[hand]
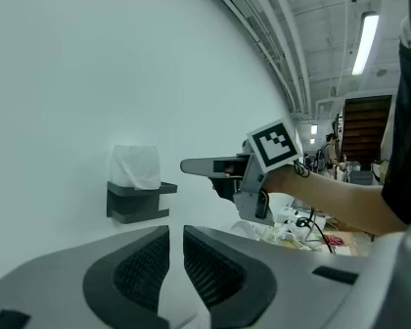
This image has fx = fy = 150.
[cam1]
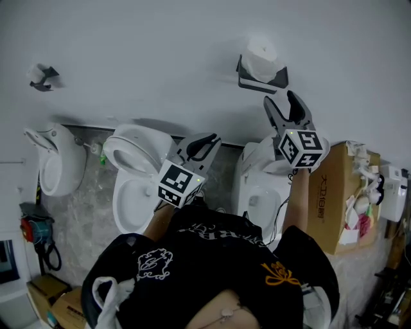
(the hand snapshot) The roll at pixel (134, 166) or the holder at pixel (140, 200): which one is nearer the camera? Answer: the roll
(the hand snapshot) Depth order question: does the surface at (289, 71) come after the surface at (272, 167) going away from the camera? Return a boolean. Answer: true
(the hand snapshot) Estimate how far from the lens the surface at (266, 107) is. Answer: 157.6 centimeters
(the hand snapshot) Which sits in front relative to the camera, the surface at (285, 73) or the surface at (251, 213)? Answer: the surface at (251, 213)
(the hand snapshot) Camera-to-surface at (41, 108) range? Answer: 18.5 centimeters
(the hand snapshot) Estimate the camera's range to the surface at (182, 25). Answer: 53.7 centimeters
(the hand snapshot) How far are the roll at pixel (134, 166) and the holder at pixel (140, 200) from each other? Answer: 14.2 centimeters
